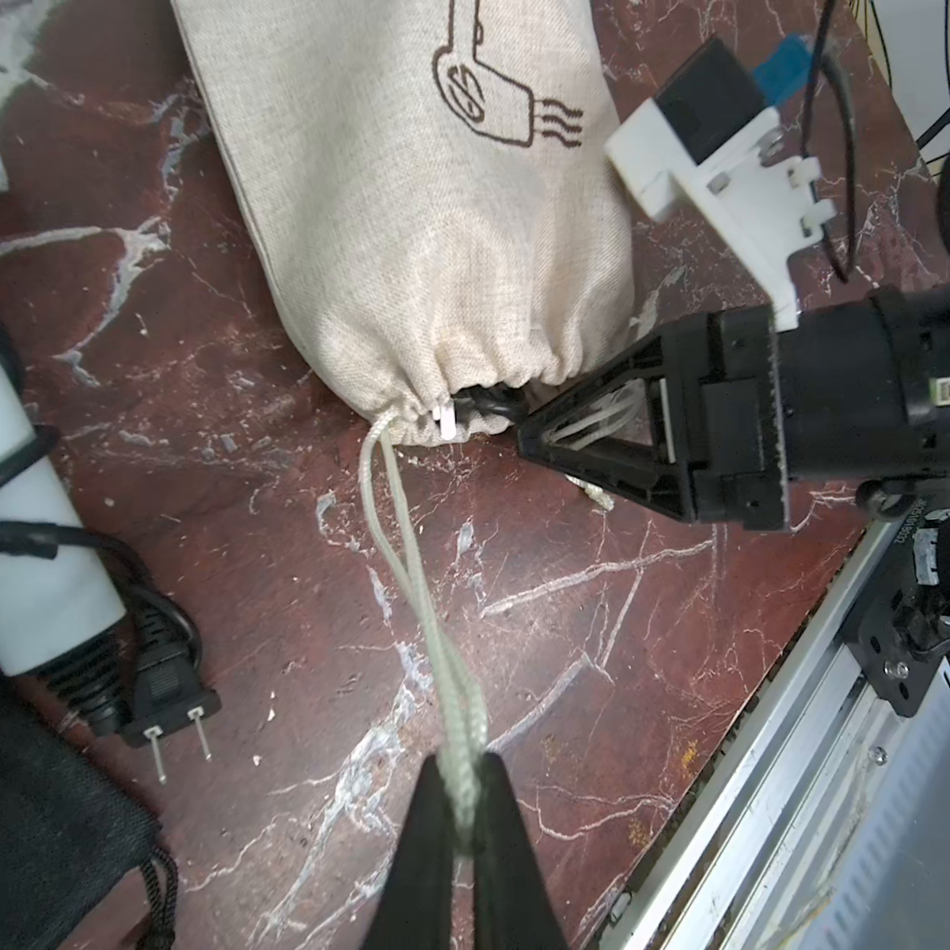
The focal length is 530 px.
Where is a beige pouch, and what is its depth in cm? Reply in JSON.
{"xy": [412, 123], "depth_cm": 16.5}
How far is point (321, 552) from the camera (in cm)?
21.7
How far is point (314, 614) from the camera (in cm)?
21.3
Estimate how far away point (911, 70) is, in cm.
46.9
